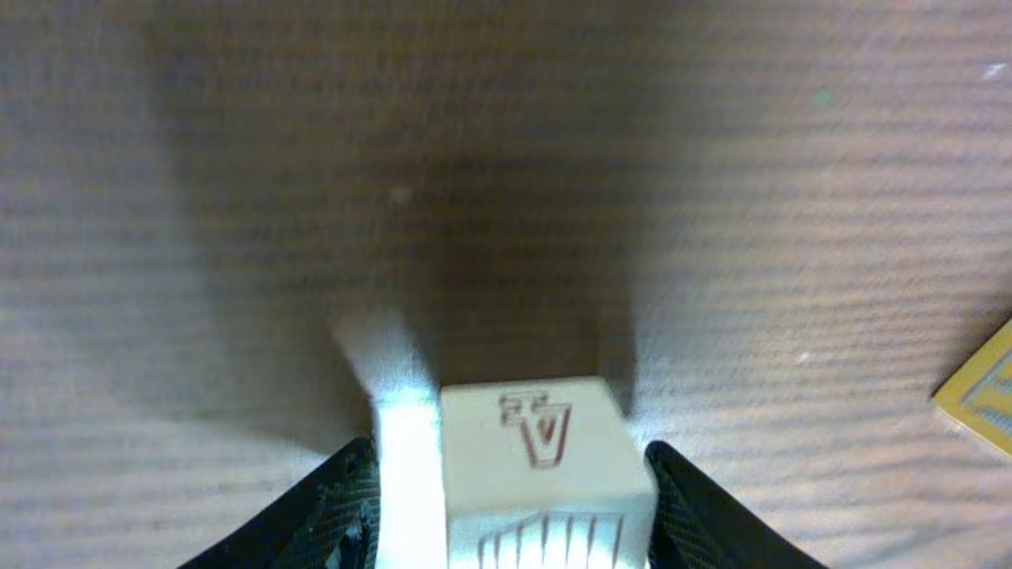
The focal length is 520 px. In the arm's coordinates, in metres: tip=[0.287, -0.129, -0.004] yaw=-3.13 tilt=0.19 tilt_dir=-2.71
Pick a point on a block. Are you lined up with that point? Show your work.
Block: pixel (549, 487)
Going straight down, the gripper lands at: (499, 443)
Offset right in the image ≈ 0.002 m
Offset up in the image ≈ 0.015 m (measured in the arm's xy plane; from this camera angle, the point appears below the landing spot)
Image right, in the arm's axes = (cos(yaw), sin(yaw)) = (cos(-3.13), sin(-3.13)) = (-1.000, -0.012)
Image up, in the arm's axes = (-sin(yaw), cos(yaw)) = (0.012, -1.000)
Move = offset right * image right + offset up * image up = 0.002 * (-1.000, -0.012) + 0.015 * (0.012, -1.000) = (-0.002, -0.015) m
Goal = tip + move = (0.287, -0.129) + (-0.002, -0.015) = (0.285, -0.144) m
Length of the move = sqrt((-0.002)^2 + (-0.015)^2) = 0.015 m
Lined up (within 0.02 m)? 0.015 < 0.02, so yes
